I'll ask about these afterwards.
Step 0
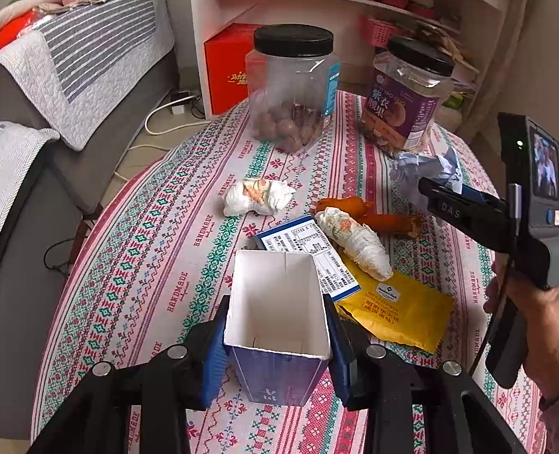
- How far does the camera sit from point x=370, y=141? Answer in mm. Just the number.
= 370
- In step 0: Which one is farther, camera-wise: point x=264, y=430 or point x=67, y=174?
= point x=67, y=174
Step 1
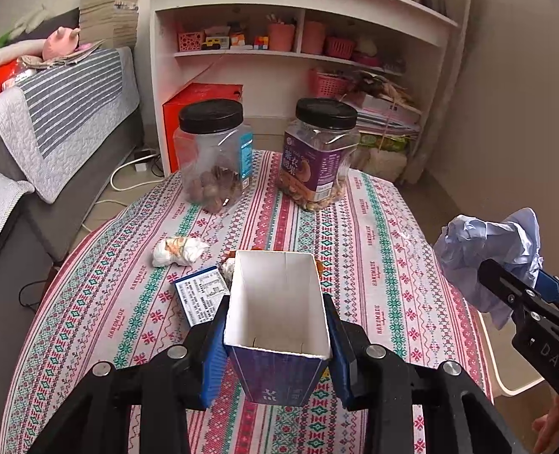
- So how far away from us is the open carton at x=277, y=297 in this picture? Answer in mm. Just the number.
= 132
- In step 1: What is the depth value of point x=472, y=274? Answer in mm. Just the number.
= 147
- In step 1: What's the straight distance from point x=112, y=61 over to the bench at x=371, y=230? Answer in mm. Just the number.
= 987
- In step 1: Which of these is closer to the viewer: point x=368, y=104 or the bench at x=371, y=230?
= bench at x=371, y=230
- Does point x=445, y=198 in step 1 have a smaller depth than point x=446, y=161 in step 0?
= No.
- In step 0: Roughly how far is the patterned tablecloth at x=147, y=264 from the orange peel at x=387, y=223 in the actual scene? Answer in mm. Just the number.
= 255
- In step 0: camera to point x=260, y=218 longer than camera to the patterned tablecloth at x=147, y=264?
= Yes.
